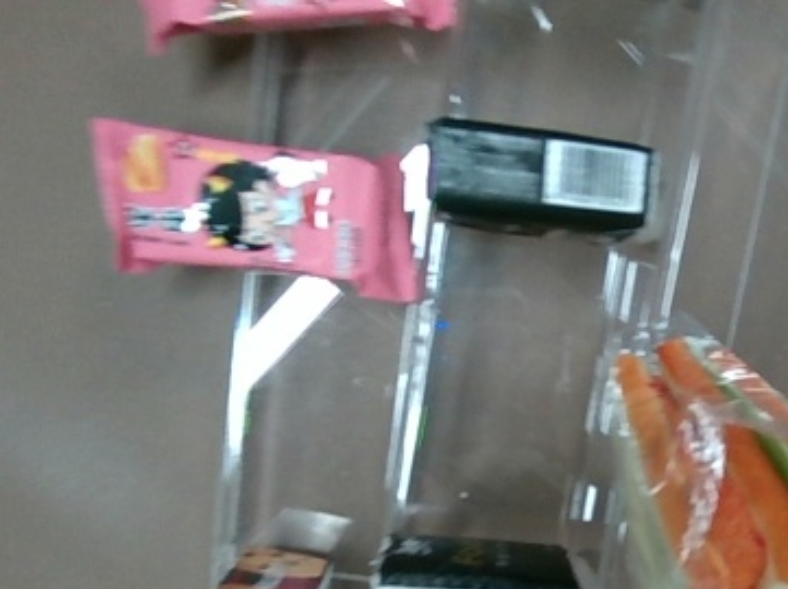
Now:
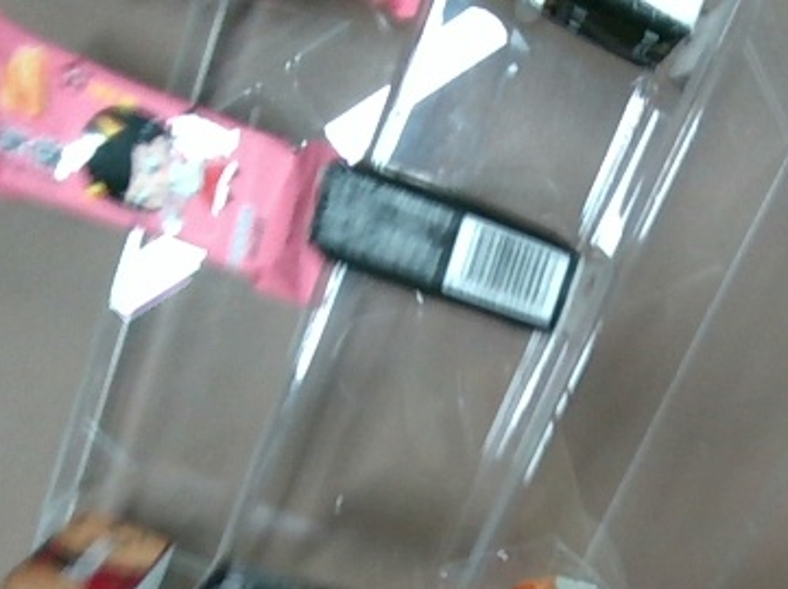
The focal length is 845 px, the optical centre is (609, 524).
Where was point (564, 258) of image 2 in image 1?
[641, 156]
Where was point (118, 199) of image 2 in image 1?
[235, 244]
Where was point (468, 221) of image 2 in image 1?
[553, 144]
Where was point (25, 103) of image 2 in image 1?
[147, 183]
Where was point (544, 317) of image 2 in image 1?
[636, 210]
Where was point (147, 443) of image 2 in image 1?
[286, 481]
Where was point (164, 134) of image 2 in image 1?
[264, 175]
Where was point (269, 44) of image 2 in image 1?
[319, 98]
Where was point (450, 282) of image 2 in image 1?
[549, 199]
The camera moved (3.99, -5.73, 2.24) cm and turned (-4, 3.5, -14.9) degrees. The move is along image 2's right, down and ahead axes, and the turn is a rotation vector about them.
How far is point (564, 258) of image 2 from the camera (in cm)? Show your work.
Same point in image 1: (641, 156)
Lens distortion: small
With the camera's turn undone = (641, 156) rotated by (4, -3.5, 14.9) degrees = (694, 101)
Parallax in y = 101 - 258 = -157 px
Pixels from centre = 101 - 524 = -423 px
Depth = (focal length * move down - pixels from centre * move ahead) / parallax = (845 * (-5.73) - (-423) * 2.24) / (-157) = (-4841.85 - (-947.52)) / (-157) = -3894.33 / (-157) = 24.8 cm
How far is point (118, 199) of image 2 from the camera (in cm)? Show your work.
Same point in image 1: (235, 244)
Lens distortion: small
With the camera's turn undone = (235, 244) rotated by (4, -3.5, 14.9) degrees = (258, 69)
Parallax in x = 258 - 118 = 140 px
Pixels from centre = 258 - 609 = -351 px
Depth = (focal length * move right - pixels from centre * move ahead) / parallax = (845 * 3.99 - (-351) * 2.24) / 140 = (3371.55 - (-786.24)) / 140 = 4157.79 / 140 = 29.7 cm
